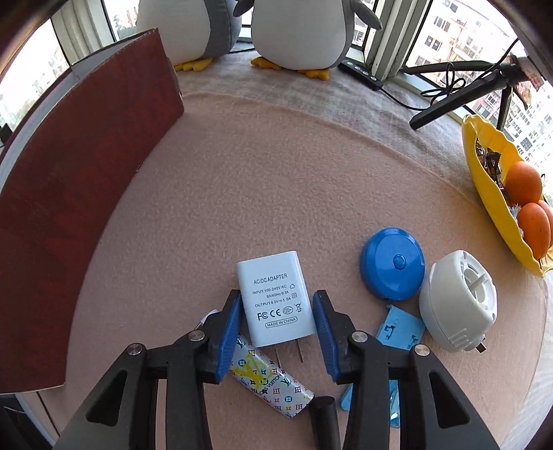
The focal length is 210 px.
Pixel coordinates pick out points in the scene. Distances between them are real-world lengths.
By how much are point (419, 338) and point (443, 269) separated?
52 mm

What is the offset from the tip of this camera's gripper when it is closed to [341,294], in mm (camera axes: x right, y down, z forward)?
(40, -2, 0)

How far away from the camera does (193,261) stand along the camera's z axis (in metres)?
0.132

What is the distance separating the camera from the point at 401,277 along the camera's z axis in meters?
0.120

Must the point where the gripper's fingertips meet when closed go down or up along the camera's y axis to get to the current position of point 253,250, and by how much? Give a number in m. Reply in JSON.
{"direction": "up", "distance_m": 0.030}

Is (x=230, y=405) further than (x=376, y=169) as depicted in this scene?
No

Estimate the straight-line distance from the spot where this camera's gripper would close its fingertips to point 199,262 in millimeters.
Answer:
56

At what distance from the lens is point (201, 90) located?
19.3 cm

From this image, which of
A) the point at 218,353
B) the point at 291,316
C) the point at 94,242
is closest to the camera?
the point at 218,353

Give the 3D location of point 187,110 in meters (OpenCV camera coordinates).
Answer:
(-0.093, -0.134, 0.178)

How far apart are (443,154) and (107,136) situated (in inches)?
13.02

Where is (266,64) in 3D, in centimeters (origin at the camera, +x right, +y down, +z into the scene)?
(-1.3, -22.7, 20.7)

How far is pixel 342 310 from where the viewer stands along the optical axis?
0.126 metres

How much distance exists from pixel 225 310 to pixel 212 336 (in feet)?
0.065

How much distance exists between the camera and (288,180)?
0.503 ft

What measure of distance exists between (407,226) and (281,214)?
0.100 meters

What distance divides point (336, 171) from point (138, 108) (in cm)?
16.9

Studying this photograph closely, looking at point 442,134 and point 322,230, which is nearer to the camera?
point 322,230

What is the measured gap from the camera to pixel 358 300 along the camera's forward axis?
128mm

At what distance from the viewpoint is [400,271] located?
12.1 cm

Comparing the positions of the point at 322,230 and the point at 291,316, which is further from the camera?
the point at 322,230

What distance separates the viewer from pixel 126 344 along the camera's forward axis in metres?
0.110

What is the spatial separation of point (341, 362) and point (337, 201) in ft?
0.369

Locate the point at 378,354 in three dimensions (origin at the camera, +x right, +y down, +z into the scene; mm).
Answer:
(37, 42, 64)

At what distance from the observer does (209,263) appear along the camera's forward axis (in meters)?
0.132

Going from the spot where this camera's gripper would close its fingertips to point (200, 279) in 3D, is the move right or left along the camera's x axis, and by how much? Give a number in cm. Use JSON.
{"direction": "left", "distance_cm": 5.0}

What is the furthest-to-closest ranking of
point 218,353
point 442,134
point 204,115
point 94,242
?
1. point 442,134
2. point 204,115
3. point 94,242
4. point 218,353
